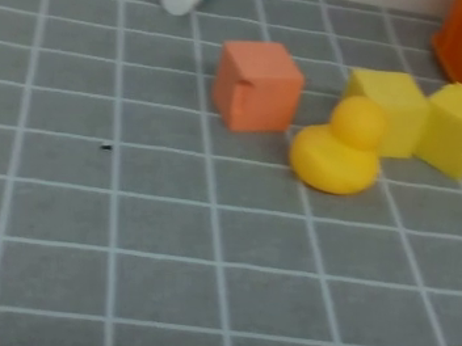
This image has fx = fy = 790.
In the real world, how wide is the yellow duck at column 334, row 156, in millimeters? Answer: Roughly 44mm.
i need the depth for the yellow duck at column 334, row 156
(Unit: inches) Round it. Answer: Depth: 17in.
